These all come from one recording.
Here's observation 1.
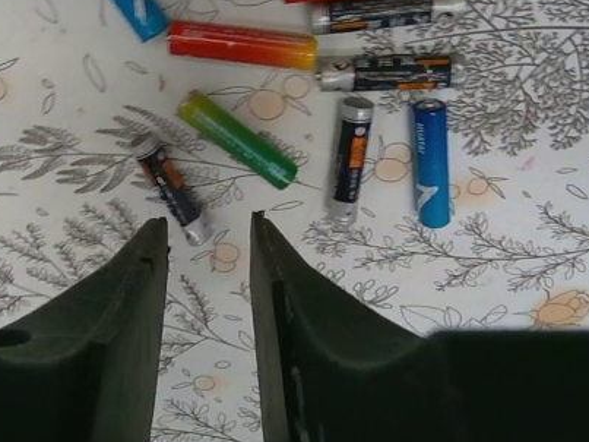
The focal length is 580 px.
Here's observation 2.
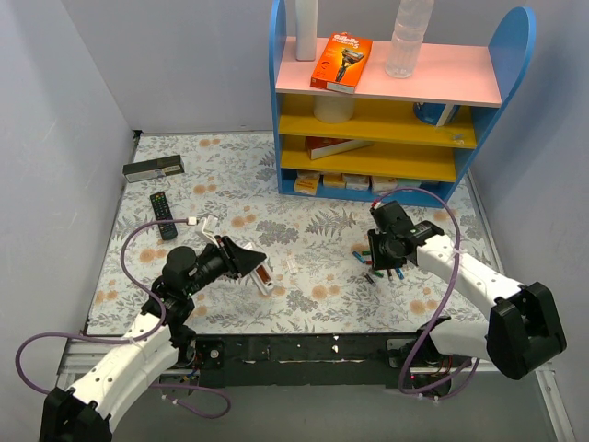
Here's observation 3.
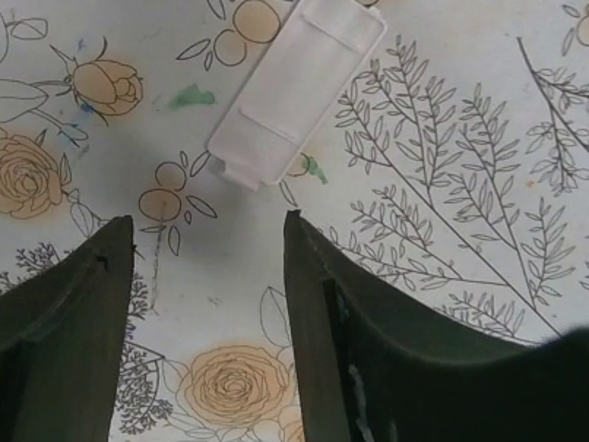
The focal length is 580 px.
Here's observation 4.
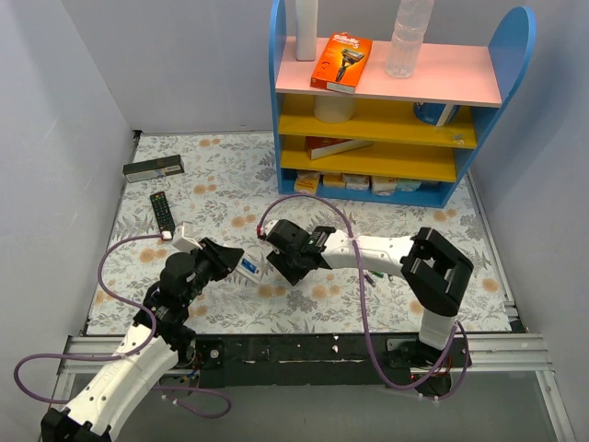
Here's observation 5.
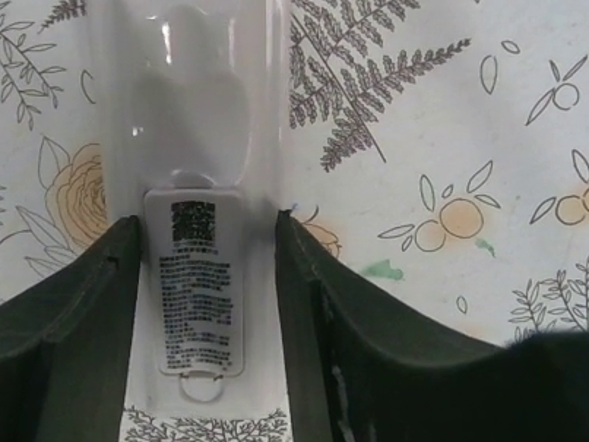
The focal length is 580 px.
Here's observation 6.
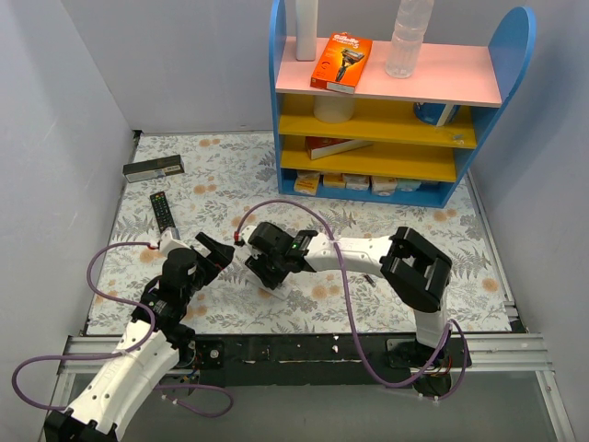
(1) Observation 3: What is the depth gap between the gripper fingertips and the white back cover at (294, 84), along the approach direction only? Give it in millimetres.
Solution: 35 millimetres
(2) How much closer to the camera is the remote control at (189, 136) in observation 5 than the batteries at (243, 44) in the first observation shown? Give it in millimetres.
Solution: 27 millimetres
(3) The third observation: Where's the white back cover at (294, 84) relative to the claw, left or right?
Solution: right
